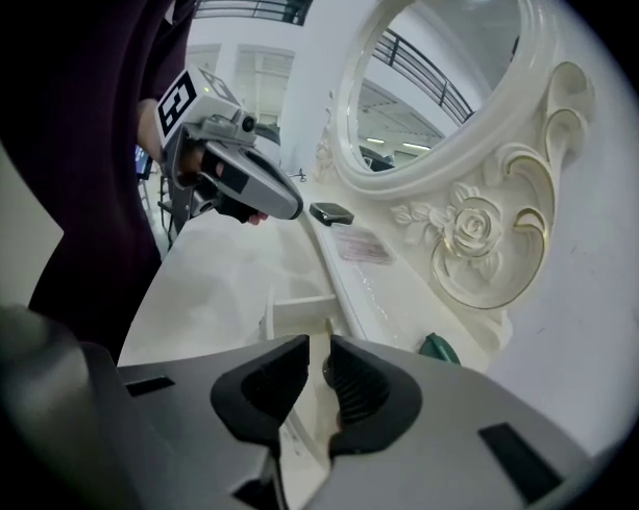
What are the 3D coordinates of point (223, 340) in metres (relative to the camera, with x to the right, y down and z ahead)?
(-0.121, 0.108, 0.165)

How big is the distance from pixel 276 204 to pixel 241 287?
167 mm

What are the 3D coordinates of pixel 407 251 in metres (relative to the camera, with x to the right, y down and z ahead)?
(0.137, -0.006, 0.228)

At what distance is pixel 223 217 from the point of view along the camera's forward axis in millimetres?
383

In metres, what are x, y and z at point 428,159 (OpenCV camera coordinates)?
(0.146, -0.129, 0.168)

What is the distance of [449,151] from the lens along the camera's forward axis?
14.0 cm

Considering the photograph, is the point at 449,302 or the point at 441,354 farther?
the point at 449,302

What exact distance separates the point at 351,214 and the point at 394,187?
0.295 feet

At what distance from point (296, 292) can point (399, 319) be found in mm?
166

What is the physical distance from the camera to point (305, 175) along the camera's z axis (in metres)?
0.552

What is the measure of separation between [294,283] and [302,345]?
0.182 metres

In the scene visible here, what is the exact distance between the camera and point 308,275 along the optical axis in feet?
0.977

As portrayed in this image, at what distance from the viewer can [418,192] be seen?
19.8cm

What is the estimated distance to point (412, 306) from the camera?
0.159 meters

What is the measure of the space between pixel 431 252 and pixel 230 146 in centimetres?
27.0

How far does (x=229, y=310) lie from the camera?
20.0 cm

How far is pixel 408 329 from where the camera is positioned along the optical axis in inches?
5.25

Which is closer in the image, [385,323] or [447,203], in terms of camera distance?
[385,323]

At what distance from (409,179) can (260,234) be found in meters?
0.326

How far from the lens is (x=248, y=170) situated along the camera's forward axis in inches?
4.66

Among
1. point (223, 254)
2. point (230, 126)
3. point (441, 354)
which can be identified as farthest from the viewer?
point (223, 254)

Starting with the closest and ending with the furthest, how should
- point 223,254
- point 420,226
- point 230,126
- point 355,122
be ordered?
point 230,126 → point 420,226 → point 223,254 → point 355,122
